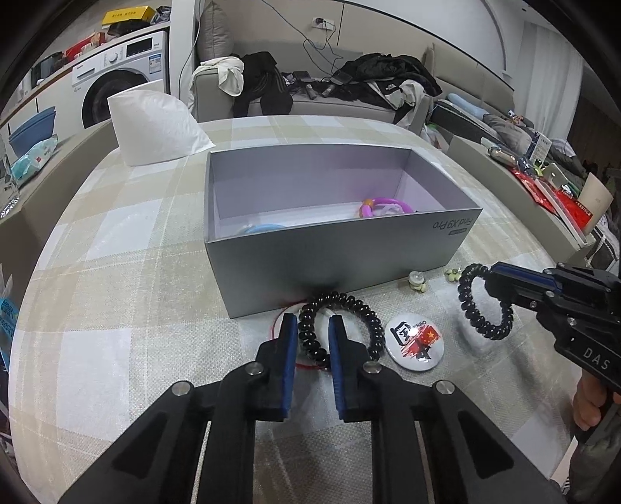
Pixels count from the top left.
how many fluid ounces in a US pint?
16 fluid ounces
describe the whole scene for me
A grey open box sits on a table with a checked cloth, with a purple ring-shaped band inside and a badge and black bead bracelets around it. One gripper reaches in from the bottom and another, held by a hand, comes in from the right with a bracelet. Behind the table are a sofa with clothes piled on it and a washing machine.
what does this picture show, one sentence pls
It shows two black grippers working with beaded bracelets near an open grey box on a cloth-covered table in a cluttered living space.
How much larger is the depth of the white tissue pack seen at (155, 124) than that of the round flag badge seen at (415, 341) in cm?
about 10.0 centimetres
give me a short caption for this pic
Two grippers handling bead bracelets beside an open box
